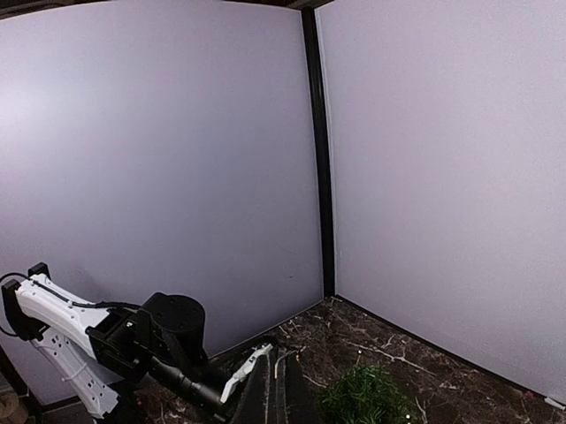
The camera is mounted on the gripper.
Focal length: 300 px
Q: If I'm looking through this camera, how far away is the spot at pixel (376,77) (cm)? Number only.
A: 69.1
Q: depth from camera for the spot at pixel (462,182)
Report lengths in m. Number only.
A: 0.578
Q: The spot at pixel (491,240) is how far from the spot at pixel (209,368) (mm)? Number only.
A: 611
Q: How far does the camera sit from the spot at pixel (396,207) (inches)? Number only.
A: 29.6
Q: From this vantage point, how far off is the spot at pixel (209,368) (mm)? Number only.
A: 293
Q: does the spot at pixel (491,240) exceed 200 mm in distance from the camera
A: Yes.
